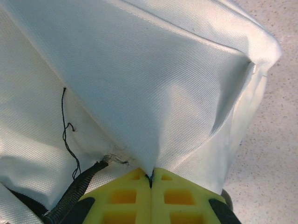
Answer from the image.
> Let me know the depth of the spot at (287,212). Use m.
Approx. 0.388 metres
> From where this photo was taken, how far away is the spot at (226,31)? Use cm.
Approx. 27.0 centimetres
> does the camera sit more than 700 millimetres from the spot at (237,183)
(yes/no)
No
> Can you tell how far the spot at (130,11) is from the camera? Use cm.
Approx. 21.2 centimetres
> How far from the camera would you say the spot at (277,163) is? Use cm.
Approx. 36.6 centimetres
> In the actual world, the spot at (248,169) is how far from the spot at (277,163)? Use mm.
Approx. 88 millimetres
